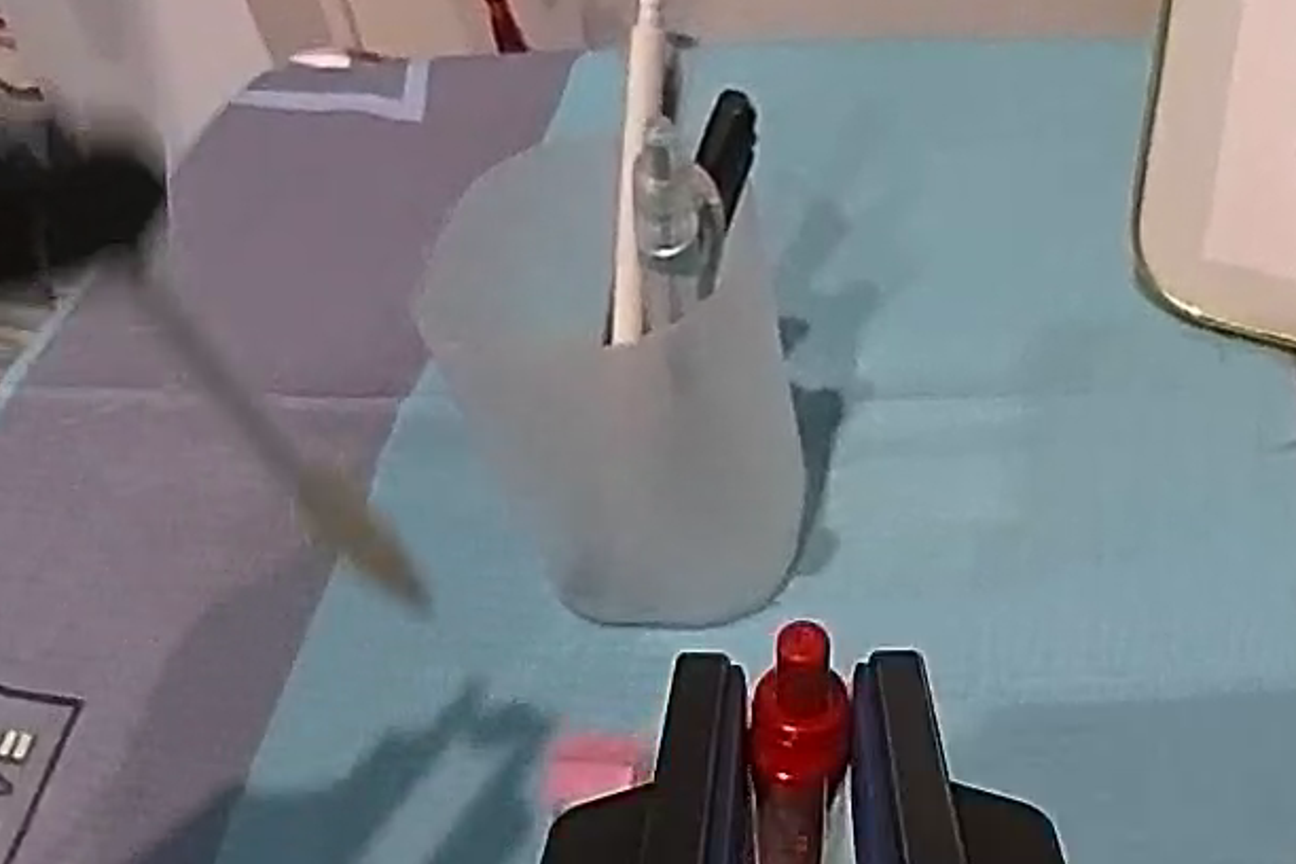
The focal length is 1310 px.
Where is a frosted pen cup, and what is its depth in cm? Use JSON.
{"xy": [649, 471], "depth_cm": 26.5}
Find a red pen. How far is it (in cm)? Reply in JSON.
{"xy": [801, 718], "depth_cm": 11.4}
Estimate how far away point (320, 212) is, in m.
0.452
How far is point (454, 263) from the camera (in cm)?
27.0
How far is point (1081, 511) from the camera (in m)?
0.310
